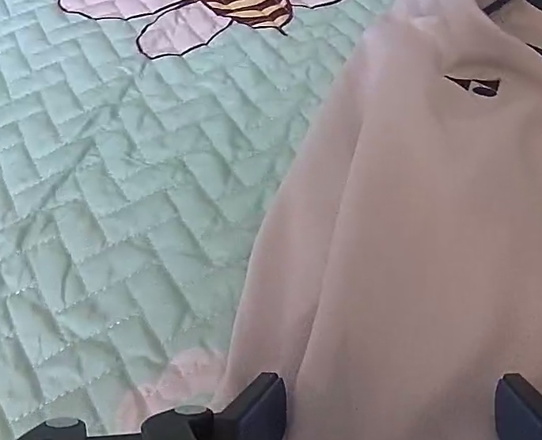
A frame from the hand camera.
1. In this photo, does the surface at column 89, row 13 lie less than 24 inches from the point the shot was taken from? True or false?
True
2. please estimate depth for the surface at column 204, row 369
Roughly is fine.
8 inches
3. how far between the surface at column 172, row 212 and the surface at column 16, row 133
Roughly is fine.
4 inches
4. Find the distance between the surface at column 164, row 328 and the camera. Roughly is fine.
8 inches
